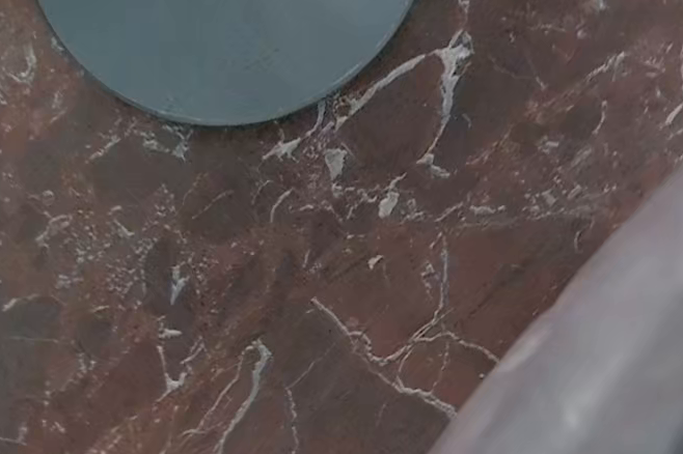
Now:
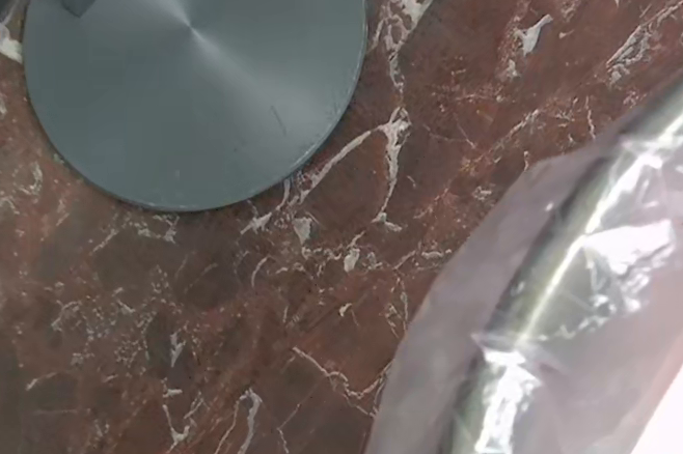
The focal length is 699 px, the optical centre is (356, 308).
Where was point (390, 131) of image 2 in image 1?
[449, 57]
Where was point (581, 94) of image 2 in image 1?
[677, 41]
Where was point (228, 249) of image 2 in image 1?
[247, 175]
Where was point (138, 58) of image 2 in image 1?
out of view
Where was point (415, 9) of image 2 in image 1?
out of view
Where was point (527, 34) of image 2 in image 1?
out of view
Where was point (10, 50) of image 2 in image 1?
out of view
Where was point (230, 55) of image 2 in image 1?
out of view
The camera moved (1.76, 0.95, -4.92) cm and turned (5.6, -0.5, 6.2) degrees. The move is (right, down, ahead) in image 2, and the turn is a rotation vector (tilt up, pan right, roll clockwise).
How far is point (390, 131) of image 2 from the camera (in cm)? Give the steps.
In image 1: (449, 57)
Lens distortion: small, but non-square pixels can throw off triangulation
Estimated depth ≈ 39.2 cm
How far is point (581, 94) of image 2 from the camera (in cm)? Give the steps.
In image 1: (677, 41)
Lens distortion: small, but non-square pixels can throw off triangulation
Estimated depth ≈ 38.7 cm
